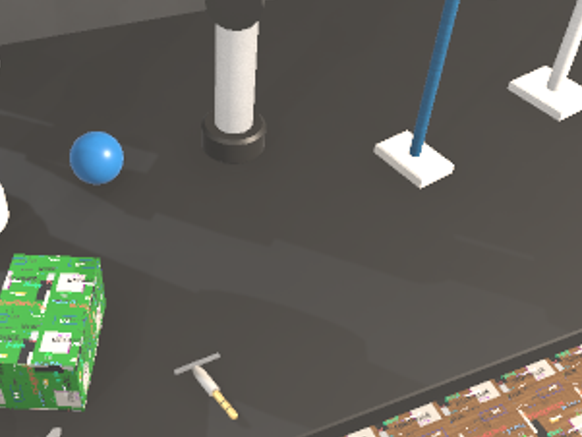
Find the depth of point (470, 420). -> Roughly 68.8 in.
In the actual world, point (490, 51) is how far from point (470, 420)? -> Roughly 38.1 in.
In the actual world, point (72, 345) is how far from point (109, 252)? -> Roughly 6.9 in.
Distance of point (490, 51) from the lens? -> Roughly 42.7 in.
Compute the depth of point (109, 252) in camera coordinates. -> Roughly 29.5 in.
